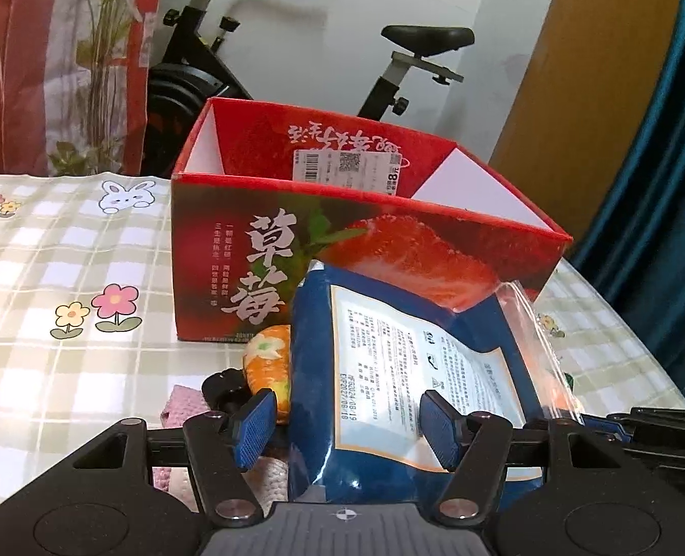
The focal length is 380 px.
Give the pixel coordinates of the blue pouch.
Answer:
(405, 370)

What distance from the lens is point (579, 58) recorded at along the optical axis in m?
0.573

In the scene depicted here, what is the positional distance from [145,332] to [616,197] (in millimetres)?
947

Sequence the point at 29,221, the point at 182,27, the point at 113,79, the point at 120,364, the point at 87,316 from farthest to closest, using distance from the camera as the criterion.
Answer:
the point at 182,27, the point at 113,79, the point at 29,221, the point at 87,316, the point at 120,364

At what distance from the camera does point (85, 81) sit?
560mm

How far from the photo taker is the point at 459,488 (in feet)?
0.205

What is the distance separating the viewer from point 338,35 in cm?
109.2

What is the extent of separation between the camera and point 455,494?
61mm

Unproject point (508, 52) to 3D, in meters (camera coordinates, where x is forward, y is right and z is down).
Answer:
(0.841, 0.451, -0.636)

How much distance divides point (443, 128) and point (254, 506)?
134.1 cm

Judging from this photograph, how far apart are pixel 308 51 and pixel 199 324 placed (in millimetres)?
1184

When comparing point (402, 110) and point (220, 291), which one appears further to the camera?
point (402, 110)

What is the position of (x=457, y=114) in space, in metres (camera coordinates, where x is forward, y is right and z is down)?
(1.117, 0.370, -0.539)

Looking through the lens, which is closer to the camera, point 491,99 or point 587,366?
point 587,366

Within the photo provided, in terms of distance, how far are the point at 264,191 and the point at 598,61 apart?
803mm

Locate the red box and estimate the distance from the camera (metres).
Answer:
[369,249], 0.244 metres

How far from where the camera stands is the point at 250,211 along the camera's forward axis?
0.210 meters

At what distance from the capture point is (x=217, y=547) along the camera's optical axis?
4.7cm

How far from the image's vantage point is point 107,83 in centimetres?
64.1
